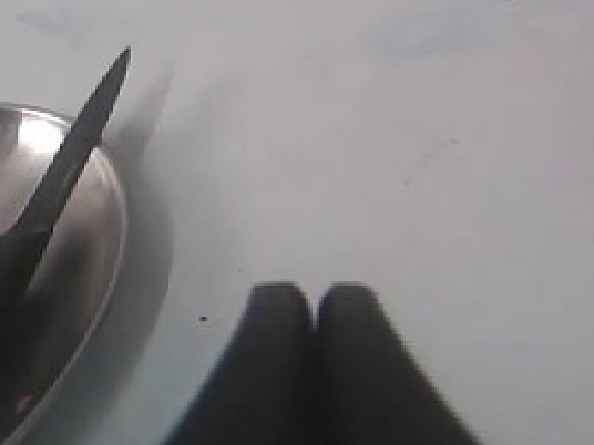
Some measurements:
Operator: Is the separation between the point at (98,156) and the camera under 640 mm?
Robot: Yes.
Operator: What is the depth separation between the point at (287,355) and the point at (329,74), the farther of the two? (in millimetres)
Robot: 393
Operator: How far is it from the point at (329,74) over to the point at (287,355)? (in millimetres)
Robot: 402
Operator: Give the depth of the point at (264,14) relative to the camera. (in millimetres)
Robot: 556
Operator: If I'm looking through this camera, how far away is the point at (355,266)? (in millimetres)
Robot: 400
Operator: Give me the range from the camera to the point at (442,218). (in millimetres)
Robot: 409
